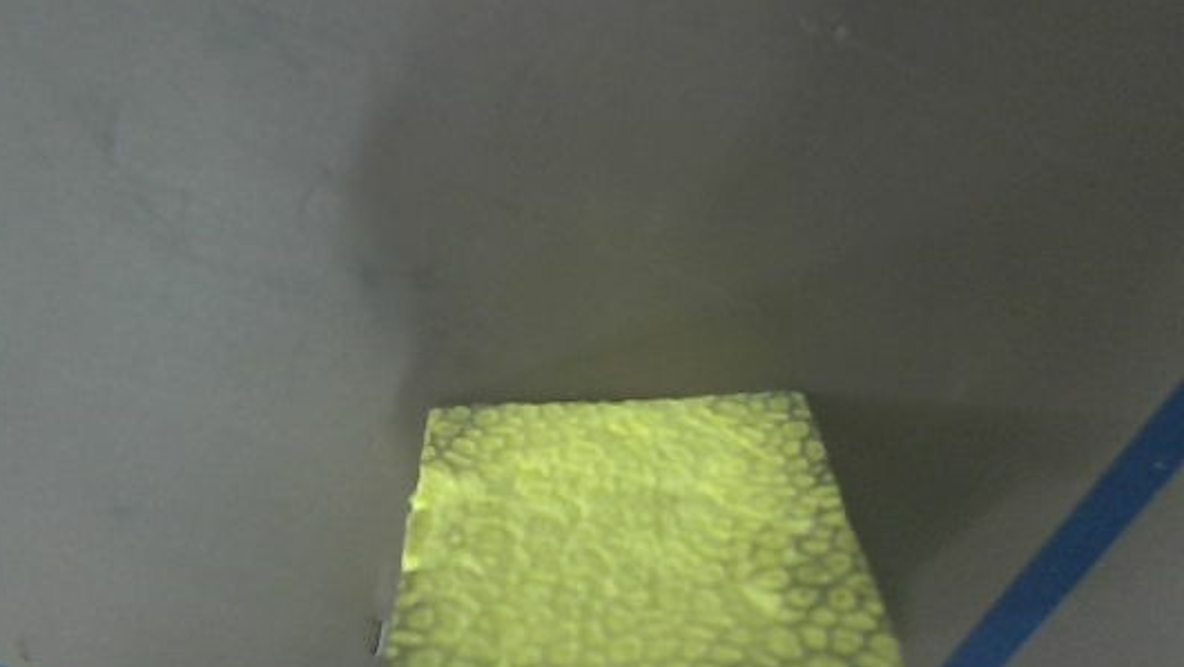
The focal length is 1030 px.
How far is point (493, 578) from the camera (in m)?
0.134
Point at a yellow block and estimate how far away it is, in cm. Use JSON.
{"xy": [645, 659], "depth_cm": 12.4}
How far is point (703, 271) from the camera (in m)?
0.153
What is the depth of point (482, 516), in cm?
14.4
